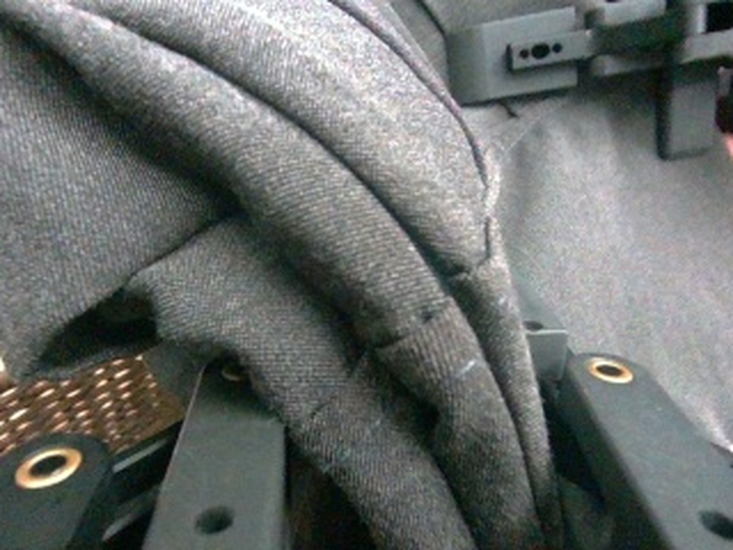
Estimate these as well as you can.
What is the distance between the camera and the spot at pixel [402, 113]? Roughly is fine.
approx. 70 mm
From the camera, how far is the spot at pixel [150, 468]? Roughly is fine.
approx. 70 mm
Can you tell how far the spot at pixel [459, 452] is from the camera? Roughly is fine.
approx. 66 mm
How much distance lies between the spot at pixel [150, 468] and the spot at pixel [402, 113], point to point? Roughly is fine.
approx. 62 mm
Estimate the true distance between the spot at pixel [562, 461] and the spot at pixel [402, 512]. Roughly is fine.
approx. 27 mm
